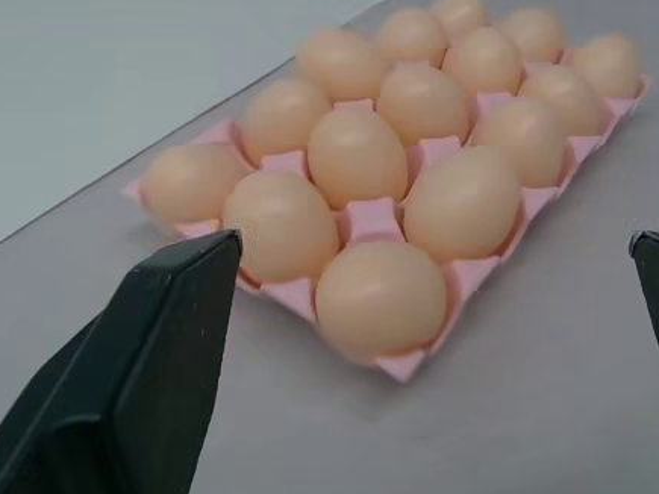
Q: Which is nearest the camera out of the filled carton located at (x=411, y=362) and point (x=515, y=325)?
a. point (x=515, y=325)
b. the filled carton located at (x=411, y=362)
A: b.
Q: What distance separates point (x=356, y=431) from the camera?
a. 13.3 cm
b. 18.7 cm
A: b.
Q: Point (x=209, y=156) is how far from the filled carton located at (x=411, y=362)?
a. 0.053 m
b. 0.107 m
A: b.
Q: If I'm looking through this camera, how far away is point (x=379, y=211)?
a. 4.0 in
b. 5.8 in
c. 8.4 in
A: c.
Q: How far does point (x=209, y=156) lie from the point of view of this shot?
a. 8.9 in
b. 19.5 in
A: a.
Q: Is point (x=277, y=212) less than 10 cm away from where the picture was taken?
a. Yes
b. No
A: b.
